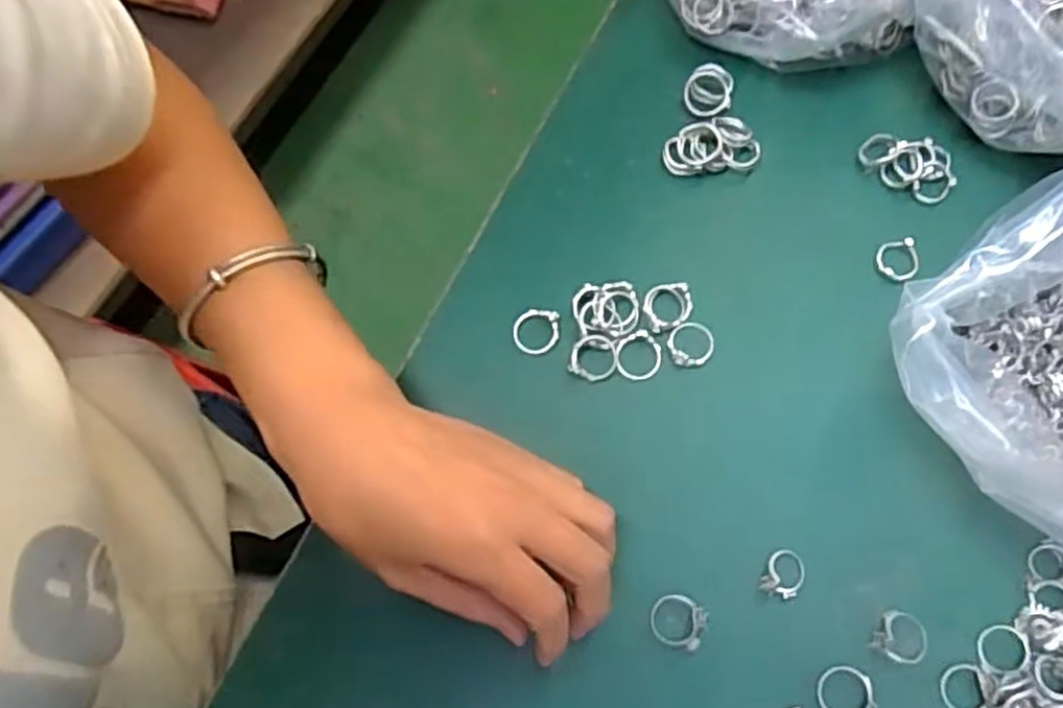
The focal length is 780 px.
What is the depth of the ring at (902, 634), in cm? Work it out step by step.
Endpoints: (870, 640), (927, 640)
Physical span ≈ 2.4 cm
Span in the image = 927 − 870 = 57 px
Distance = focal length × physical span / span in the image = 780 × 2.4 / 57 = 32.8 cm
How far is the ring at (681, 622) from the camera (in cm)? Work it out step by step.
Endpoints: (676, 593), (676, 649)
Physical span ≈ 2.3 cm
Span in the image = 649 − 593 = 56 px
Distance = focal length × physical span / span in the image = 780 × 2.3 / 56 = 32.0 cm
